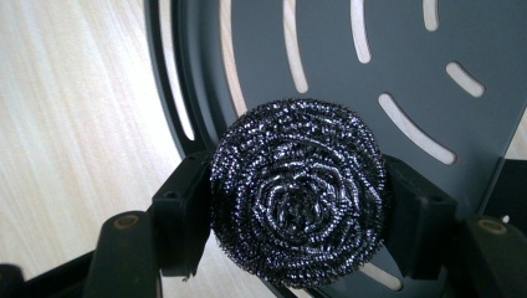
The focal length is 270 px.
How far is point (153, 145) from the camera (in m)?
0.180
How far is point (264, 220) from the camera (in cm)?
7.7
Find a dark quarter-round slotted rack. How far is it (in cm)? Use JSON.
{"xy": [418, 61], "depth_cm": 15.6}
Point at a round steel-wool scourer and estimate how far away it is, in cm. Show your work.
Pixel: (301, 200)
Edges: (213, 193), (387, 193)
Apparent size = 387 - 213 = 174 px
Real size ≈ 5.2 cm
Depth = focal length · real size / apparent size = 270 · 5.2 / 174 = 8.1 cm
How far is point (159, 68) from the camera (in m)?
0.177
